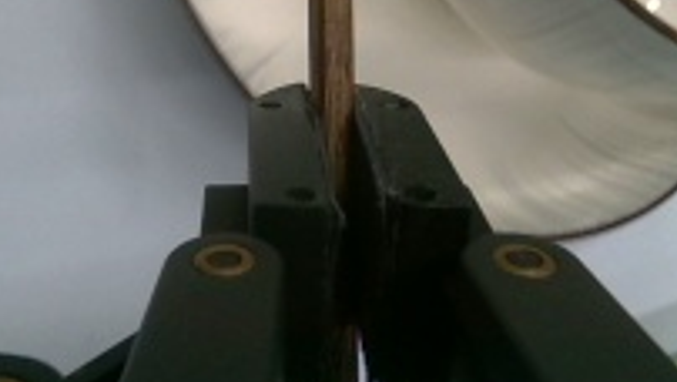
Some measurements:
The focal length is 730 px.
The estimated depth of the spot at pixel (437, 219) from the camera is 0.083 m.
The camera is separated from the spot at pixel (387, 139) by 0.095 m.
The z-distance from the camera to the spot at pixel (172, 51) is 0.173 m.
The estimated depth of the spot at pixel (169, 346) from the camera is 0.063 m.
In this photo, of the spot at pixel (15, 263) and the spot at pixel (199, 303), the more distant one is the spot at pixel (15, 263).
The spot at pixel (625, 122) has a depth from the camera of 0.212 m.
The segment joining the spot at pixel (625, 122) and the spot at pixel (387, 139) has a length of 0.138 m.
